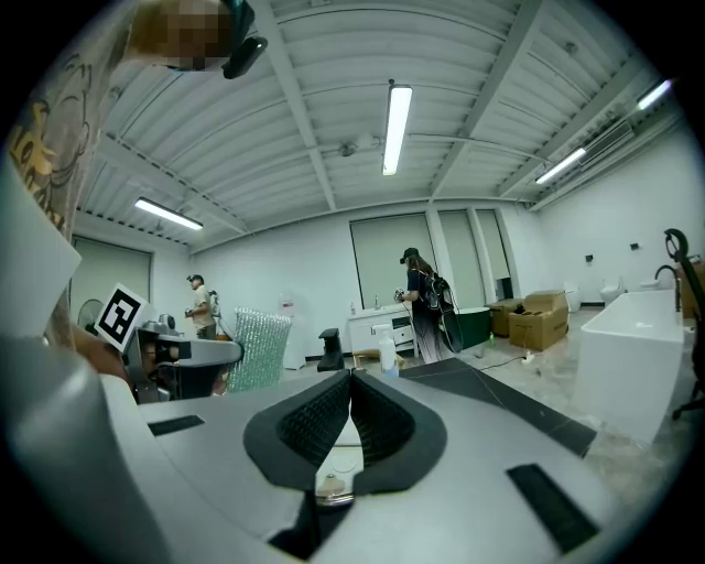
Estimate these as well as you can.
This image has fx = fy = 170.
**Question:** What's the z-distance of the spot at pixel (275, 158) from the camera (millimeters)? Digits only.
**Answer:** 1676

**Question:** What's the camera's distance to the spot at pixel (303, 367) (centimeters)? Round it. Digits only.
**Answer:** 269

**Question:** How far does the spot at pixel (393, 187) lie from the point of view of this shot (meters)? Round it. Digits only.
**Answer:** 2.79

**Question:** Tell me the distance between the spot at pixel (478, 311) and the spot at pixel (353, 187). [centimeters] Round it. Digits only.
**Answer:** 299

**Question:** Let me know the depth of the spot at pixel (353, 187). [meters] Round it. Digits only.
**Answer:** 2.64

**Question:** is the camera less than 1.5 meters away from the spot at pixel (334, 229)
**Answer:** No.

